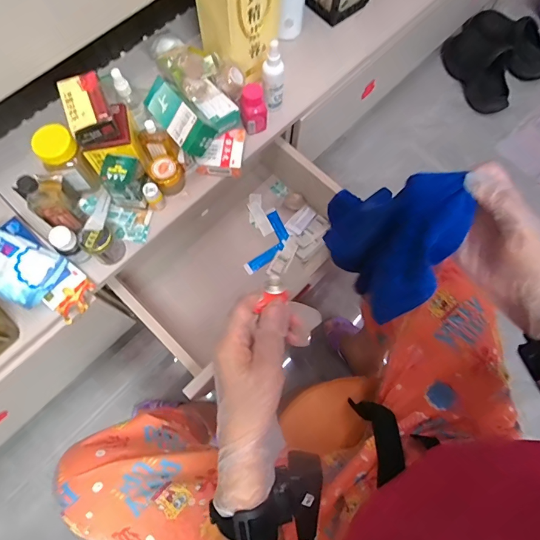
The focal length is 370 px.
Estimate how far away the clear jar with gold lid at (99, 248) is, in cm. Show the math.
Endpoints: (83, 228), (118, 262)
True span: about 7.8 cm
Apparent span = sqrt((118 - 83)^2 + (262 - 228)^2) = 49 px
Depth = focal length * true span / apparent span = 370 * 7.8 / 49 = 58.9 cm
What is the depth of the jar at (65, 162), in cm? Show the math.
Endpoints: (41, 126), (87, 192)
True span: about 12.6 cm
Apparent span = sqrt((87 - 41)^2 + (192 - 126)^2) = 80 px
Depth = focal length * true span / apparent span = 370 * 12.6 / 80 = 58.3 cm
